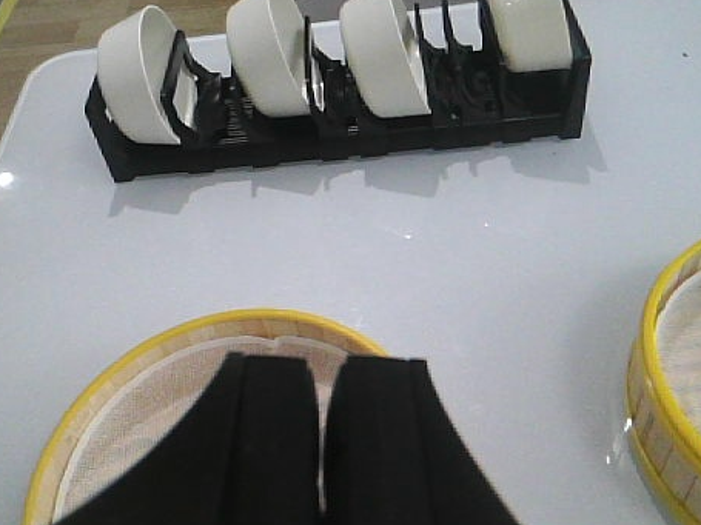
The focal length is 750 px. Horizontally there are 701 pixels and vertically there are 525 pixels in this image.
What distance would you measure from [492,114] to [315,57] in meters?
0.171

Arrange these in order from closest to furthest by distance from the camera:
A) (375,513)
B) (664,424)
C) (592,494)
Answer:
(375,513)
(664,424)
(592,494)

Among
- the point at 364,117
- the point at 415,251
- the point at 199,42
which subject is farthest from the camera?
the point at 199,42

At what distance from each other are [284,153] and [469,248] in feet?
0.601

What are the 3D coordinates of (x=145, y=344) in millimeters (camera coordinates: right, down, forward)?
(-123, 49, 453)

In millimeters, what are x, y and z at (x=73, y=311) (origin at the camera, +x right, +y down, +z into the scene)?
(-208, 37, 562)

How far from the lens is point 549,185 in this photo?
1.970 feet

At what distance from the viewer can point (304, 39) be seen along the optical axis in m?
0.657

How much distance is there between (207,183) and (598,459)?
37.7 centimetres

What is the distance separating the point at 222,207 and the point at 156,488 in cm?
55.5

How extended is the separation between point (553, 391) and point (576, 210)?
6.42 inches

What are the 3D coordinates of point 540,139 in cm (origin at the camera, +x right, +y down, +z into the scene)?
(15.9, -10.4, 63.8)

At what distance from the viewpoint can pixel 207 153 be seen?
641 mm

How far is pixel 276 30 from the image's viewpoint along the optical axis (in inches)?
23.10

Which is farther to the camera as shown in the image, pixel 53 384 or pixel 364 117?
pixel 364 117

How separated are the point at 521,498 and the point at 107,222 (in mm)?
390

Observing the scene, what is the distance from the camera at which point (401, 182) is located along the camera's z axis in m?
0.621

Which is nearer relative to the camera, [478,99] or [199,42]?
[478,99]

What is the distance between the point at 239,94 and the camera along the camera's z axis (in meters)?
0.678

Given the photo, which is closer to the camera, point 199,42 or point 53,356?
point 53,356

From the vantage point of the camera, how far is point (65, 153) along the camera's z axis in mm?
689

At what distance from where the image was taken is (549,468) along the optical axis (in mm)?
447

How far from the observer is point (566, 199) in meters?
0.589
